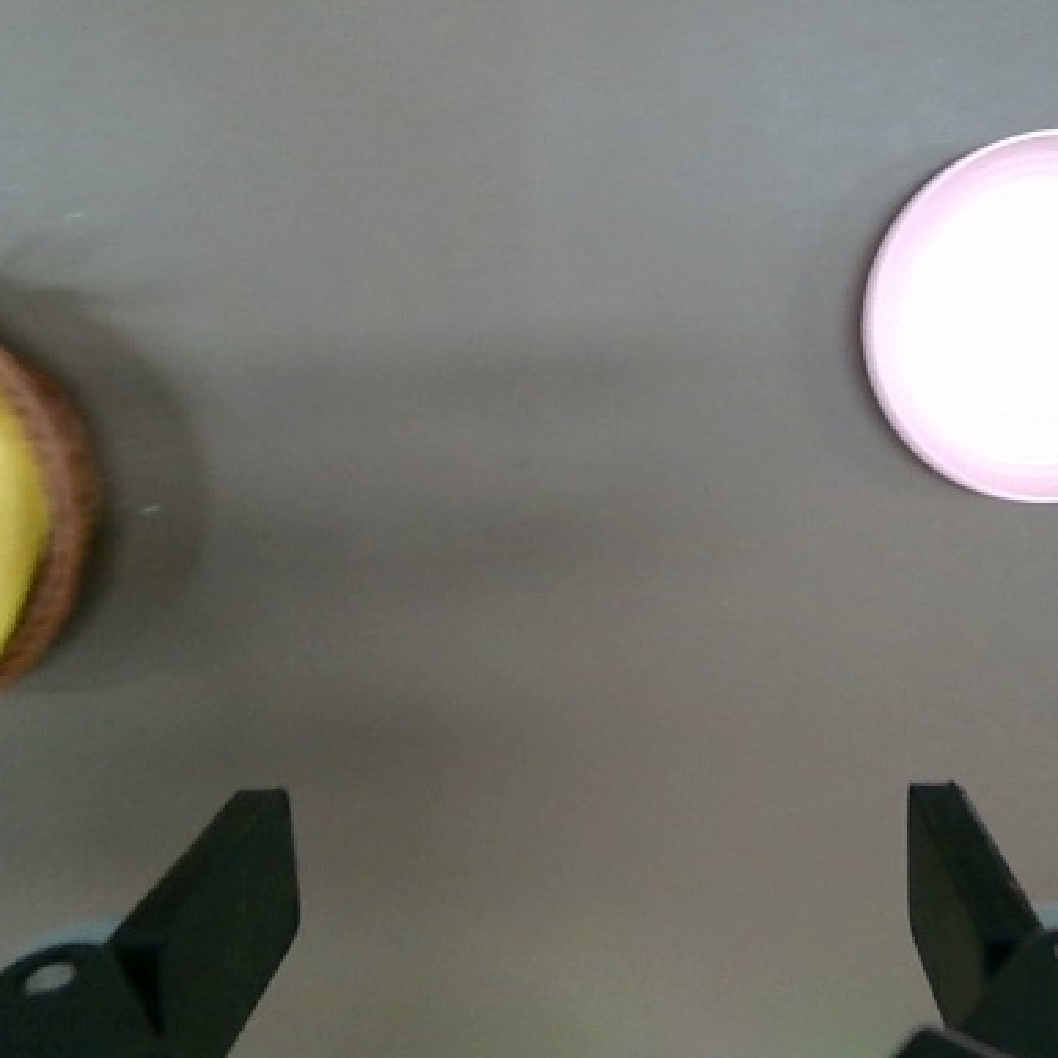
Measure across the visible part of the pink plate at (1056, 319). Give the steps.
True span: about 19.5 cm
Edges: (1056, 130), (1056, 501)
Apparent span = 501 - 130 = 371 px
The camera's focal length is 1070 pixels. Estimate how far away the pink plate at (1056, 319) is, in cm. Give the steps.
Depth = focal length * true span / apparent span = 1070 * 19.5 / 371 = 56.2 cm
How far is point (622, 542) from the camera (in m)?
0.611
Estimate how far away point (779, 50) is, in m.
0.558
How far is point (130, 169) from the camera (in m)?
0.583
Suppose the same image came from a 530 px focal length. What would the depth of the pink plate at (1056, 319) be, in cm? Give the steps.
Depth = focal length * true span / apparent span = 530 * 19.5 / 371 = 27.9 cm
